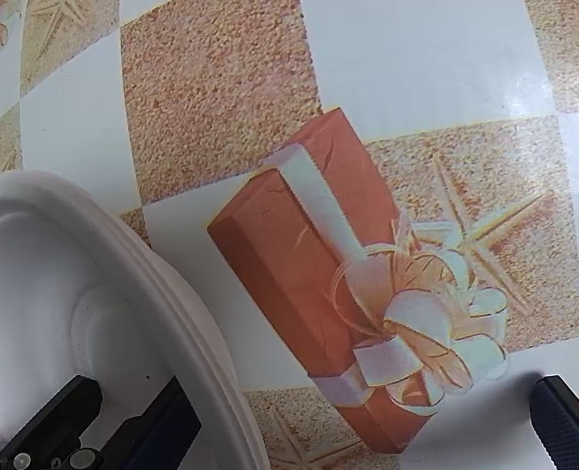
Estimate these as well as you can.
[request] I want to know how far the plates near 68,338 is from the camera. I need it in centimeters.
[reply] 11.6 cm
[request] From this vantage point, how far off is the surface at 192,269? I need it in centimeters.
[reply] 10.0 cm
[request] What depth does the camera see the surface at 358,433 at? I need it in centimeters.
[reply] 9.4 cm
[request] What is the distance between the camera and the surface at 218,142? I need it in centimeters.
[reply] 9.4 cm
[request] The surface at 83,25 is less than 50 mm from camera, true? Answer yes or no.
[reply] no
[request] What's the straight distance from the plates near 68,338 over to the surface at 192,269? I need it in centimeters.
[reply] 6.1 cm
